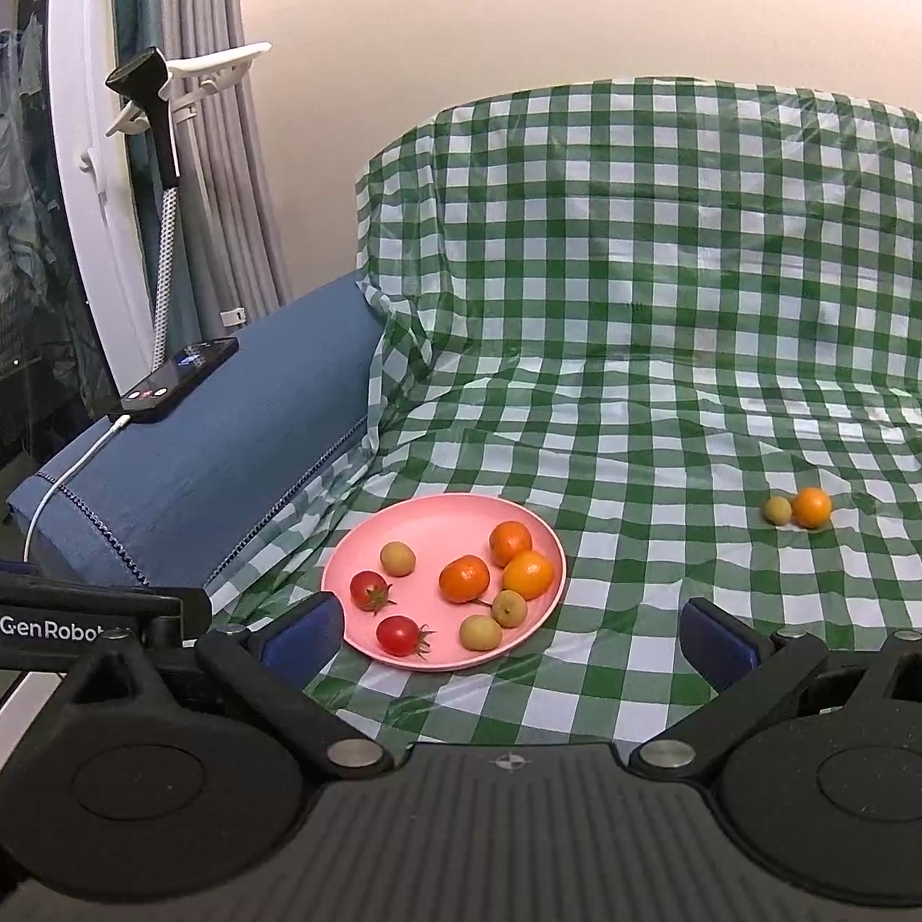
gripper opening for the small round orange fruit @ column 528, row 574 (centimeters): 3.6
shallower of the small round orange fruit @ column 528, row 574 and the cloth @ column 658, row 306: small round orange fruit
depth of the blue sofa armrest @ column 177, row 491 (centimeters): 37.0
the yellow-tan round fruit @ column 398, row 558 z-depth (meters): 0.431
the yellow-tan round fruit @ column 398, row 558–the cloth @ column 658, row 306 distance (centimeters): 48.7
